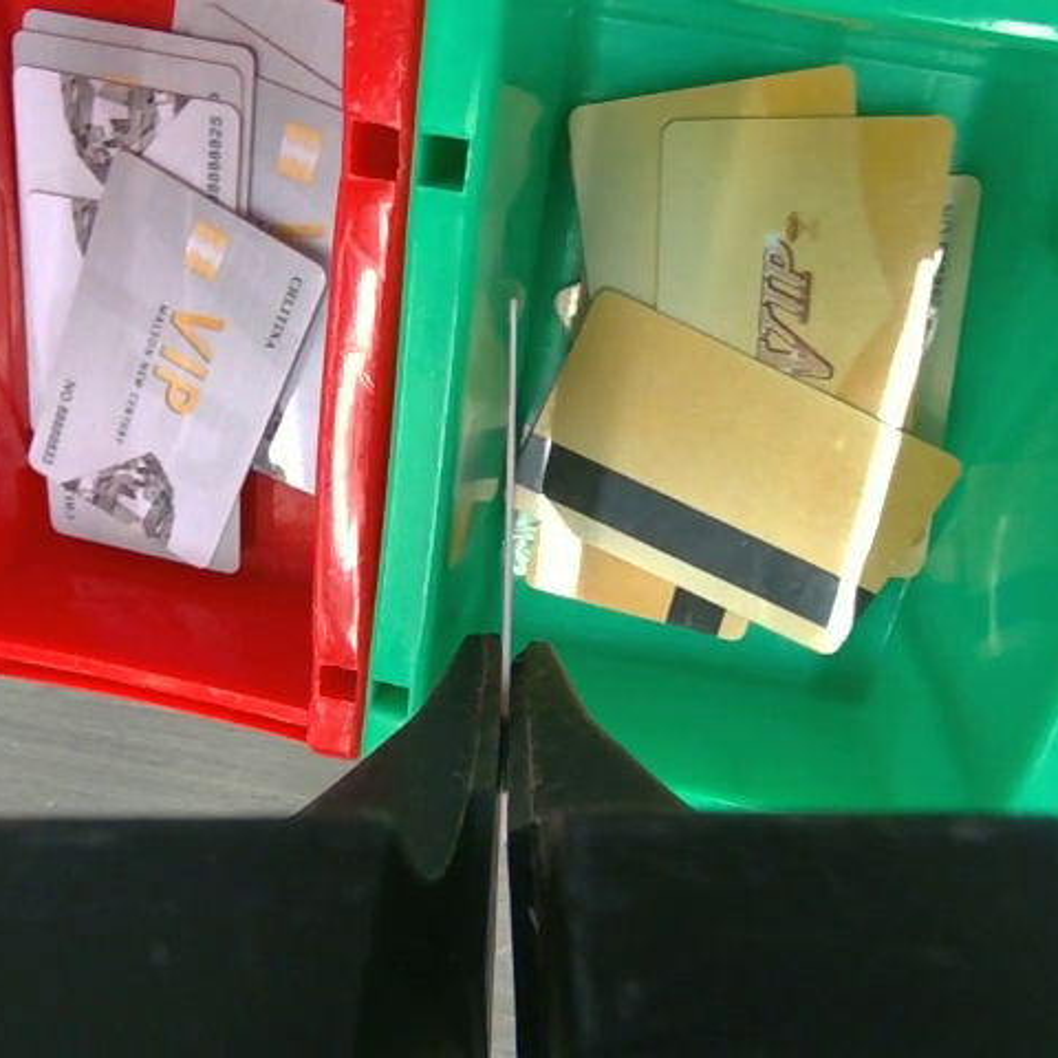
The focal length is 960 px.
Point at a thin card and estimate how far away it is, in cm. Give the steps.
Position in the image: (199, 296)
Edges: (68, 321), (274, 406)
Span in pixels = √((274 - 68)² + (406 - 321)²) = 223 px
True span ≈ 5.3 cm
Distance from the camera = focal length × true span / span in pixels = 960 × 5.3 / 223 = 22.8 cm
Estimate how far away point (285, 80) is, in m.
0.194
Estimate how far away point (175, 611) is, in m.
0.234
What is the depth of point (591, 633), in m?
0.241
